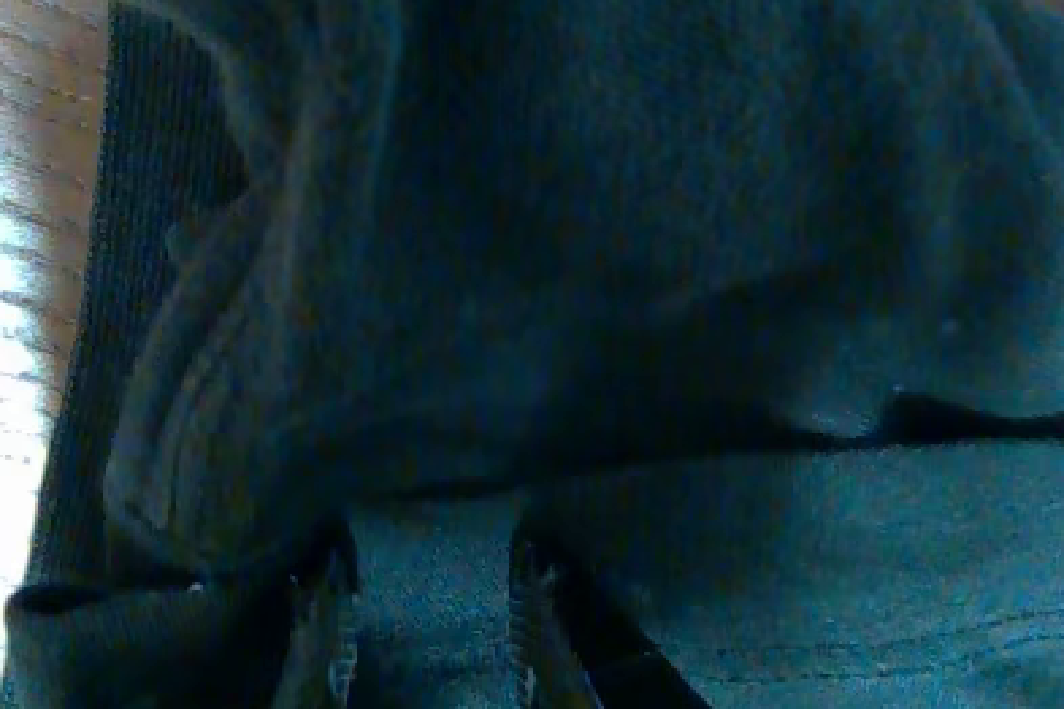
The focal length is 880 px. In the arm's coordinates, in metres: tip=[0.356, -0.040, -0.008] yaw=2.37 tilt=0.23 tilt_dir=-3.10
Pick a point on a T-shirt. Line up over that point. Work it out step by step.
T-shirt: pixel (678, 407)
Spot straight below the gripper: (420, 581)
Error right in the image ≈ 0.029 m
Error up in the image ≈ 0.017 m
Image right, in the arm's axes = (cos(yaw), sin(yaw)) = (cos(2.37), sin(2.37)) = (-0.717, 0.697)
Image up, in the arm's axes = (-sin(yaw), cos(yaw)) = (-0.697, -0.717)
Move = error right × image right + error up × image up = 0.029 × (-0.717, 0.697) + 0.017 × (-0.697, -0.717) = (-0.033, 0.008) m
New position = tip + move = (0.356, -0.040) + (-0.033, 0.008) = (0.323, -0.032) m
Distance to move = √((-0.033)² + 0.008²) = 0.034 m
Lined up to begin with (within 0.02 m)? 0.034 ≥ 0.02, so no
